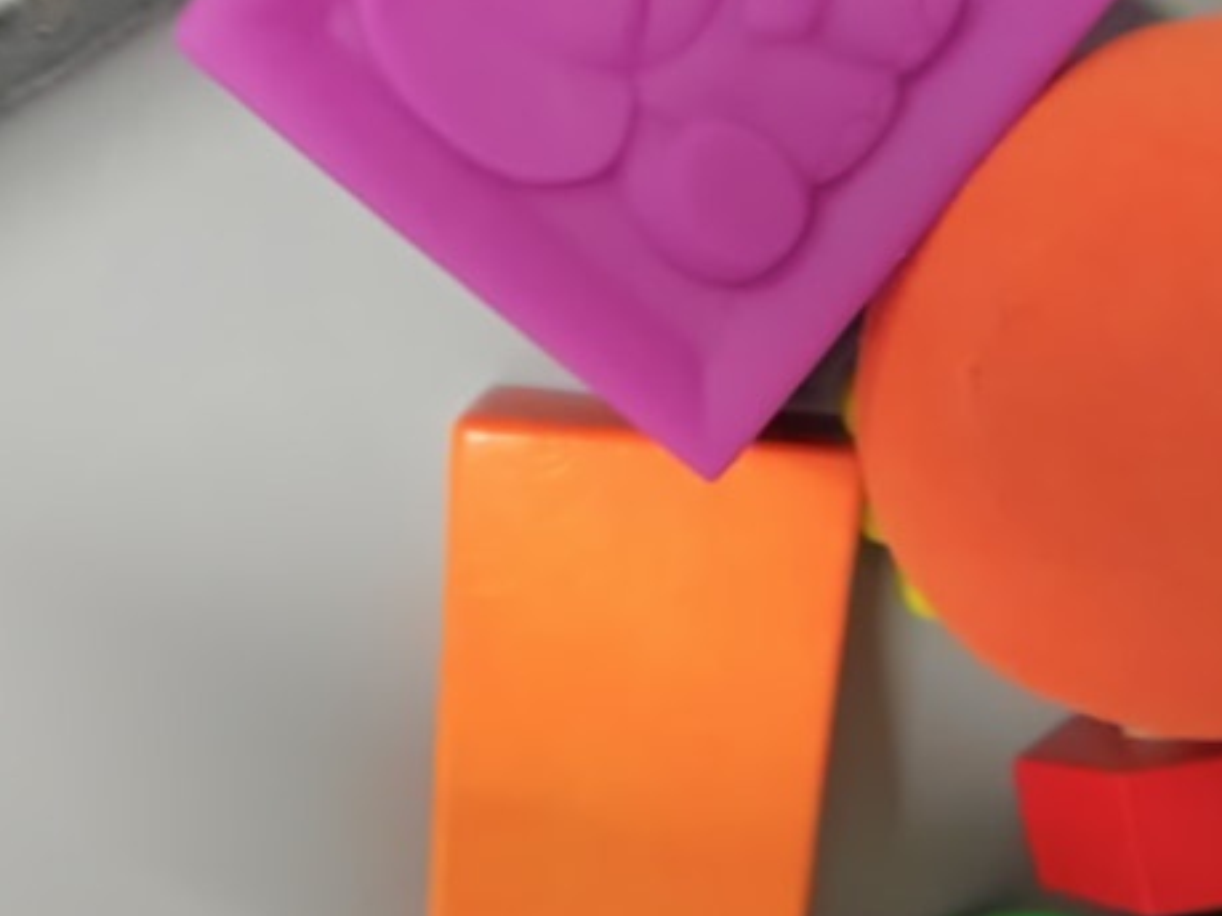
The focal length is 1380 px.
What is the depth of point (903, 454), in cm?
11.0
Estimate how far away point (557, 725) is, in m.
0.152
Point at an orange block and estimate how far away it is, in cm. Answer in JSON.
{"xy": [645, 616], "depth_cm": 14.9}
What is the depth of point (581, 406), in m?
0.154
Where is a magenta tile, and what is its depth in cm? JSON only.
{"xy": [682, 182], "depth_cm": 10.7}
